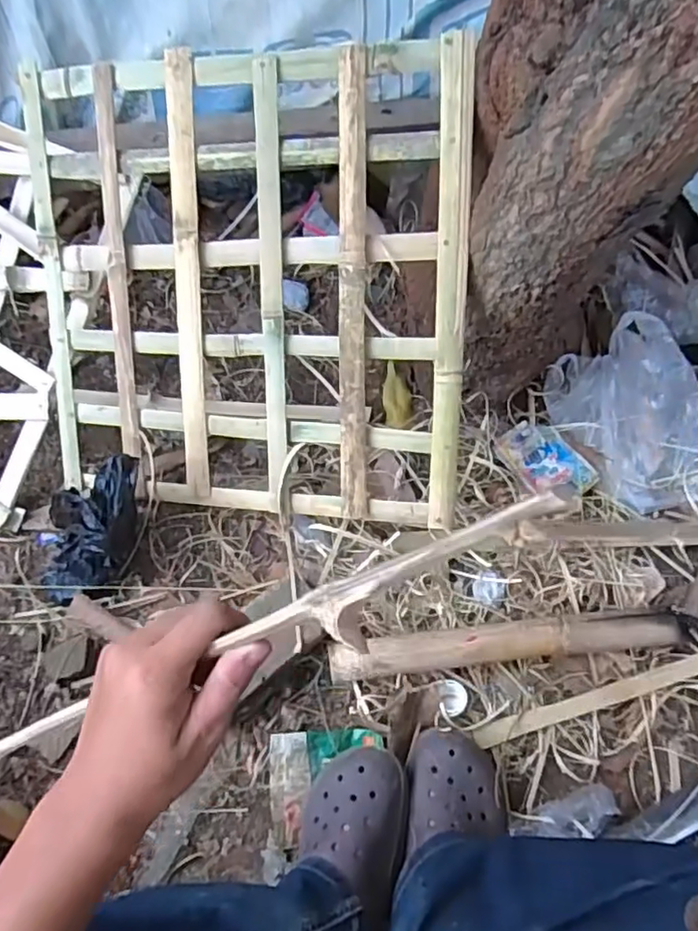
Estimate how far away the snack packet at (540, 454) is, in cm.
85.6
